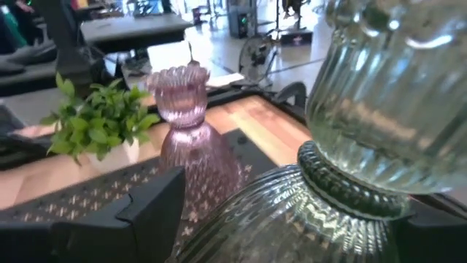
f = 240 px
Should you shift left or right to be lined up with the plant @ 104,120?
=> left
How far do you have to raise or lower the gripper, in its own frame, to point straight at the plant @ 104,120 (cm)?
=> down by 4.7
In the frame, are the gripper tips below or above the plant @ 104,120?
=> below
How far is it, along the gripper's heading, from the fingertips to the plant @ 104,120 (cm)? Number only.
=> 23.1
